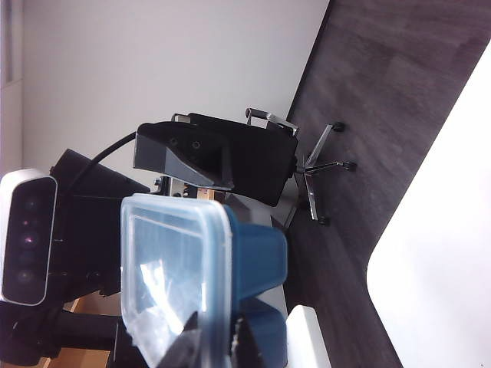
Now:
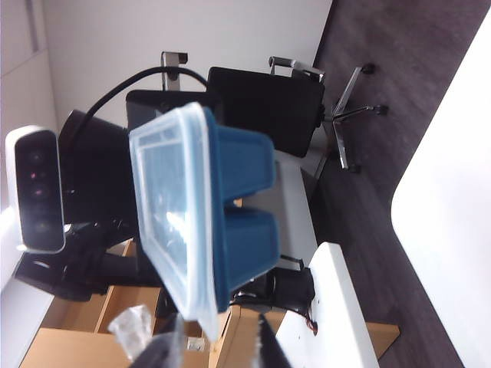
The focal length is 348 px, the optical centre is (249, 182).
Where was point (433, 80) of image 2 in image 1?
[399, 143]
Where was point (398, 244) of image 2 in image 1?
[365, 300]
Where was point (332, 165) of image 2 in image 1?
[302, 215]
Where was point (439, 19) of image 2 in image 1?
[405, 88]
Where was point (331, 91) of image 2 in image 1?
[303, 144]
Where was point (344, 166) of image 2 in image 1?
[314, 218]
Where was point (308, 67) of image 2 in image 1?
[282, 120]
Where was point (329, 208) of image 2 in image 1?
[298, 258]
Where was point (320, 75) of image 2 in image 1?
[293, 129]
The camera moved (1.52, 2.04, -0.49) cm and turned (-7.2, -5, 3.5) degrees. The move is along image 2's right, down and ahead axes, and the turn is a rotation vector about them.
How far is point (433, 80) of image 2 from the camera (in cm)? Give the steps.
Same point in image 1: (399, 143)
Lens distortion: small
Corrected for the turn = (399, 143) rotated by (7.2, 5, -3.5) degrees = (437, 84)
Disparity in x = 437 − 433 = 4 px, too small to triangulate
Estimated depth ≈ 156.6 cm
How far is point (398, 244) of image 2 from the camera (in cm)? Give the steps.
Same point in image 1: (365, 300)
Lens distortion: small
Corrected for the turn = (365, 300) rotated by (7.2, 5, -3.5) degrees = (401, 248)
Disparity in y = 248 − 244 = 4 px, too small to triangulate
Estimated depth ≈ 161.6 cm
